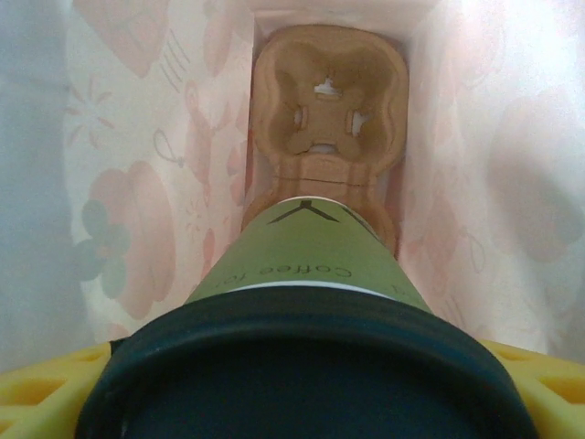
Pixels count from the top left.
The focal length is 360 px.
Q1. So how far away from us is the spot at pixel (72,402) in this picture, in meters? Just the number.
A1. 0.06

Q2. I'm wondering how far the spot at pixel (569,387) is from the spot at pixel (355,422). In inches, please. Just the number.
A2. 2

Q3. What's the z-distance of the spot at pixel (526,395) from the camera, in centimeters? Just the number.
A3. 6

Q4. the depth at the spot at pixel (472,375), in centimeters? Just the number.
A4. 5

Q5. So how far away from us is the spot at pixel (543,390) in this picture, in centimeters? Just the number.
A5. 6

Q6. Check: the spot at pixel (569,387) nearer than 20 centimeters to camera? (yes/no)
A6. yes

